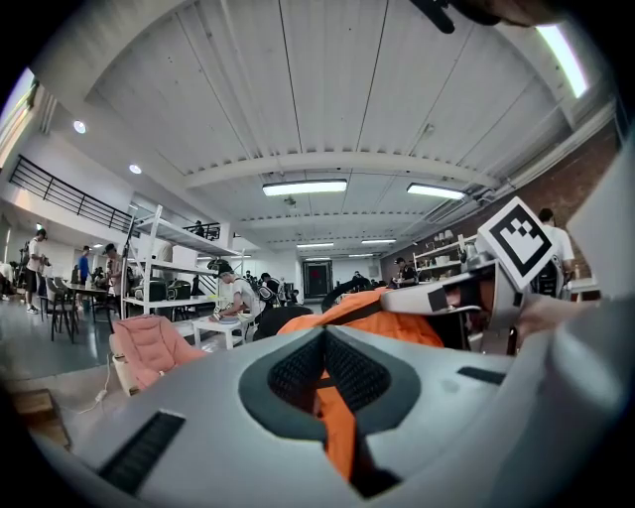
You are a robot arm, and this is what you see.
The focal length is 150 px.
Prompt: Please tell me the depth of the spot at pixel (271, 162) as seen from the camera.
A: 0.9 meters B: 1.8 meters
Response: B

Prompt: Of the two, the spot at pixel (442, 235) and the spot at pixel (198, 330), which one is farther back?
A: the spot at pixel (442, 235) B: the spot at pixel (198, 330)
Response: A

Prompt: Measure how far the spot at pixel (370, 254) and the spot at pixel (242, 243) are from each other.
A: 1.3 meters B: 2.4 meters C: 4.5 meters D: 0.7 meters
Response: C

